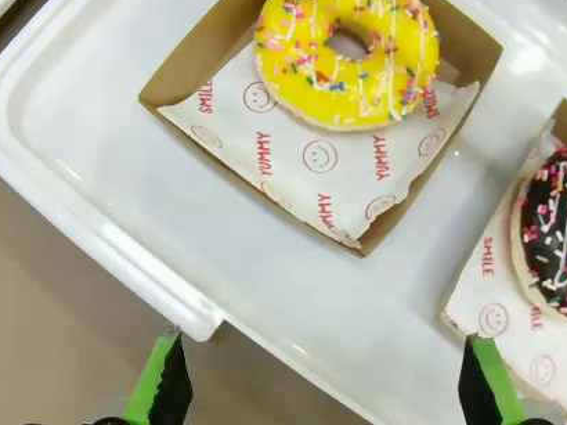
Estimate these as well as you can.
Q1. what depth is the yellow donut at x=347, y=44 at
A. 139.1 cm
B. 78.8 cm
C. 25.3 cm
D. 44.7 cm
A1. C.

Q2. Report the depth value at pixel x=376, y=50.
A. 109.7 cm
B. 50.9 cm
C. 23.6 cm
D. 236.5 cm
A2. C.

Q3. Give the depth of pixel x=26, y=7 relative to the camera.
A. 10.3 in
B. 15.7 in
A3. A.

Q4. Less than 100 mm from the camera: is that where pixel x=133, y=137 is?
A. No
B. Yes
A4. A.

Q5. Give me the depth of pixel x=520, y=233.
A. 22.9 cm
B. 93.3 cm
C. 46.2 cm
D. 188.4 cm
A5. A.

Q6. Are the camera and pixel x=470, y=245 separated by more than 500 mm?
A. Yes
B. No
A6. B.

